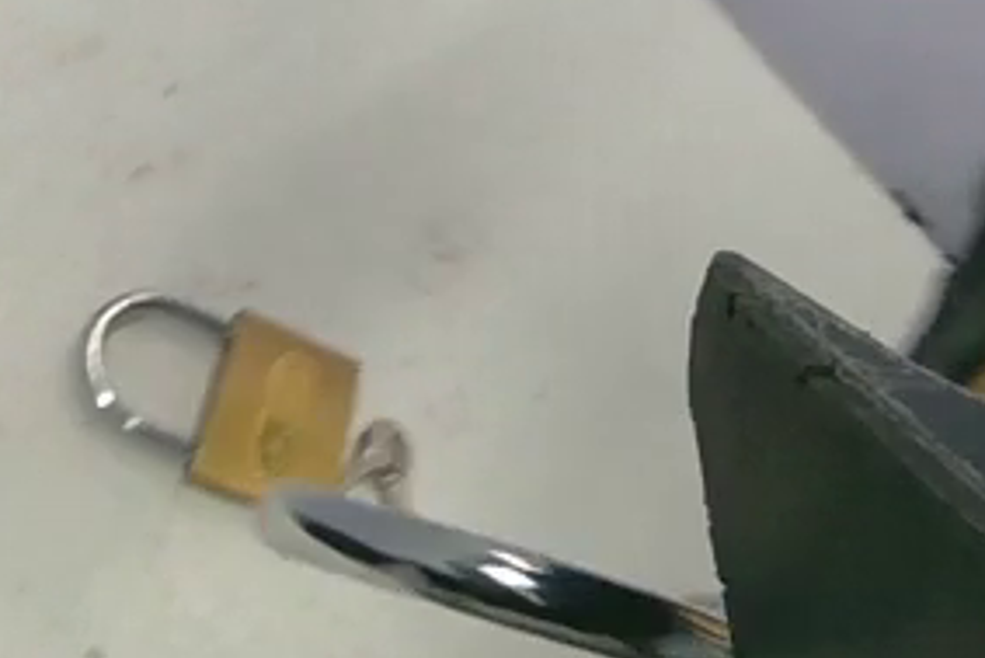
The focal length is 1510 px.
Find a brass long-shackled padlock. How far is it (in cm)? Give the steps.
Position in the image: (276, 433)
Endpoints: (227, 496), (263, 319)
Span in the image = √((263 - 227)² + (496 - 319)²) = 181 px
Actual span ≈ 6.5 cm
Depth = focal length · actual span / span in the image = 1510 · 6.5 / 181 = 54.2 cm
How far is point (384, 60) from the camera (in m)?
0.66
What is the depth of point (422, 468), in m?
0.56
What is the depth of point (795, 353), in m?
0.11
